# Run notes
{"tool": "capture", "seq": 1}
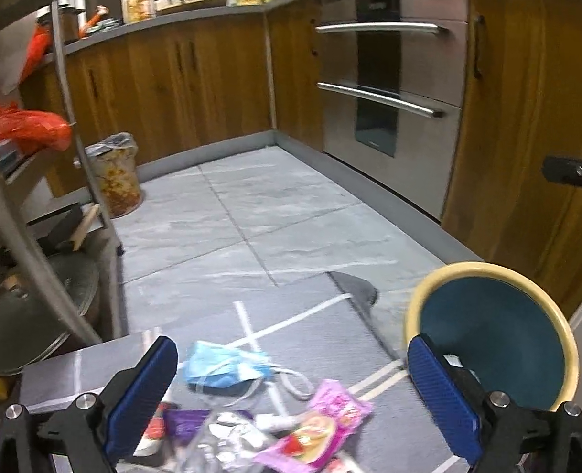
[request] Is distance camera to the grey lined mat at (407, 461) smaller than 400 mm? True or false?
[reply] True.
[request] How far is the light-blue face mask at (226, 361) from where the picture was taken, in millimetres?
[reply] 278 mm.
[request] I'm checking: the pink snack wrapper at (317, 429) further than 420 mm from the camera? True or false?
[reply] False.
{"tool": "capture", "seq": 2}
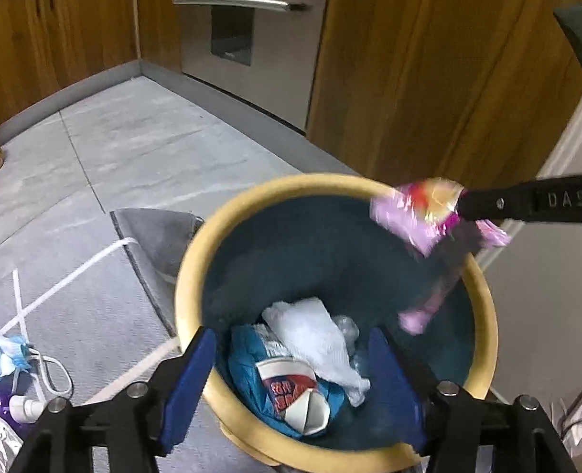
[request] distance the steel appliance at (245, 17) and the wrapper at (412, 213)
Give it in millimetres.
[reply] 647 mm.
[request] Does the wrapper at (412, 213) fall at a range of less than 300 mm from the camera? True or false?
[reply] True.
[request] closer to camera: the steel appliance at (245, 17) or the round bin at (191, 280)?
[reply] The round bin.
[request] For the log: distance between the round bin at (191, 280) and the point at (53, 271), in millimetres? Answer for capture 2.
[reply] 163 mm.
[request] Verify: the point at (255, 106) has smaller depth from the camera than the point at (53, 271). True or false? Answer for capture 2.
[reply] False.
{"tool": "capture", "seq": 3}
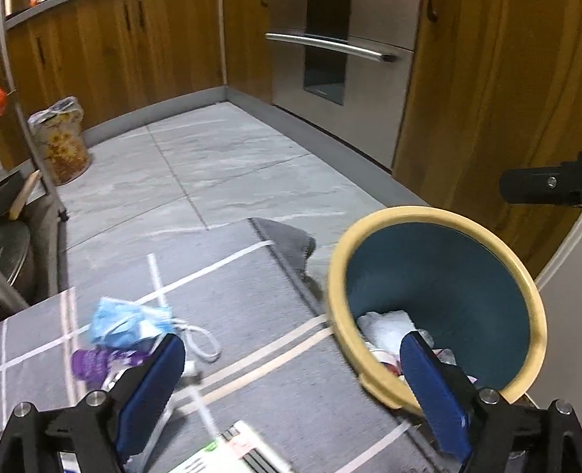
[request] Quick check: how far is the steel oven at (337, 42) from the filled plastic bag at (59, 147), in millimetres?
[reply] 1005 mm.
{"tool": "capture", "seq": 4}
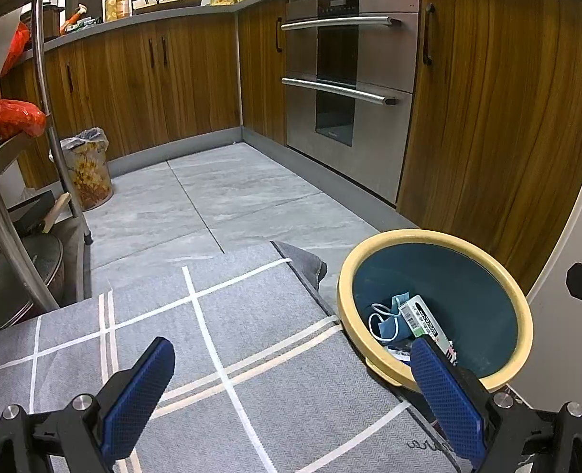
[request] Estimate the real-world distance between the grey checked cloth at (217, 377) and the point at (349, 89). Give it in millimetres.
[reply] 795 mm.
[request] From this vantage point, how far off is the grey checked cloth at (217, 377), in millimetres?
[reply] 262 mm.
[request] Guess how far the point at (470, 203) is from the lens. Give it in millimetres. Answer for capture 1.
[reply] 601 mm.
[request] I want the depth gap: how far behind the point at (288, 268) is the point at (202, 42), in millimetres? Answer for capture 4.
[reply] 774 mm.
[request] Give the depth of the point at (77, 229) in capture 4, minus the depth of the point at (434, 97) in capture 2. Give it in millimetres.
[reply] 333 mm.
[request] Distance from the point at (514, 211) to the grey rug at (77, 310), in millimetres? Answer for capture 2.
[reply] 315 mm.
